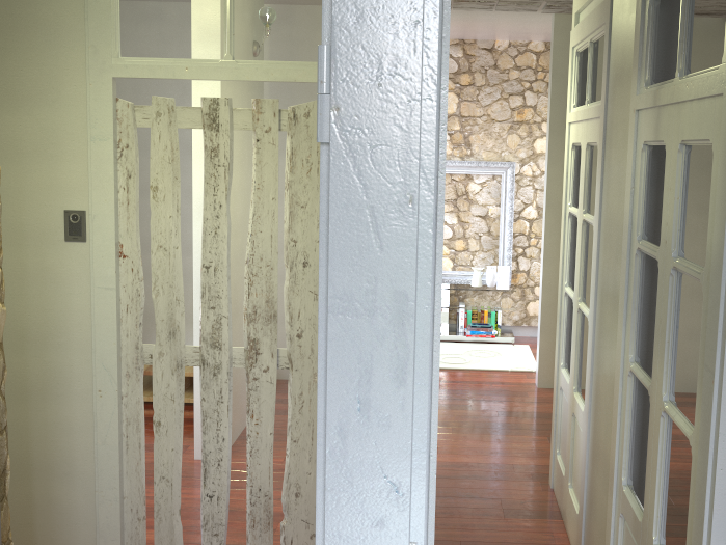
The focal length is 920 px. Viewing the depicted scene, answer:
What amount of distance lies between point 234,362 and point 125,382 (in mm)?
478

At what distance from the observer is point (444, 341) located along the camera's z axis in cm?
913

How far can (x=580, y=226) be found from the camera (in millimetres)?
4497

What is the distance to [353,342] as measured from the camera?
0.98 metres

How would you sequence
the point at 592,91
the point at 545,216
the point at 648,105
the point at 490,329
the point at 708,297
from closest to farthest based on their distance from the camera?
the point at 708,297 → the point at 648,105 → the point at 592,91 → the point at 545,216 → the point at 490,329

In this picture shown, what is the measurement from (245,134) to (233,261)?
87 centimetres

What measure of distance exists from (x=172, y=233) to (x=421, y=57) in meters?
3.12

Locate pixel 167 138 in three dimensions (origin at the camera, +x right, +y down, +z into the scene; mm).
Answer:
(-808, -556, 3876)

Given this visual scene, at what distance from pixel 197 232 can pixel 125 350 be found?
1.60 meters

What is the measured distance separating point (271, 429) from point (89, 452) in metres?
0.79

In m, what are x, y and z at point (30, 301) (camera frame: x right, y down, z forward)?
(-1.40, 0.12, 3.99)

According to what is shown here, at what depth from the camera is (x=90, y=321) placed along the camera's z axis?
13.1 feet

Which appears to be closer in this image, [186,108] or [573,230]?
[186,108]

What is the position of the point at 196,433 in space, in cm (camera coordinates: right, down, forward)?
(-101, 98, 568)

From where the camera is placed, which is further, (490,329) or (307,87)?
(490,329)

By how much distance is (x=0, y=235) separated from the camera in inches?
108

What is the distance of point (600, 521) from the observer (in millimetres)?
3688

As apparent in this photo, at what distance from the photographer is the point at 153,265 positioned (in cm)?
396

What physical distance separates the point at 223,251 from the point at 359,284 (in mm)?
3005

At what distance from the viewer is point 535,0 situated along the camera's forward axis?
21.3ft

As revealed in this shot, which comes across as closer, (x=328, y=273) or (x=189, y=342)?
(x=328, y=273)

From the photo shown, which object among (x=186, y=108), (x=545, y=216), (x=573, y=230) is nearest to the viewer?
(x=186, y=108)

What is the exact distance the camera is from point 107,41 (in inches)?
149
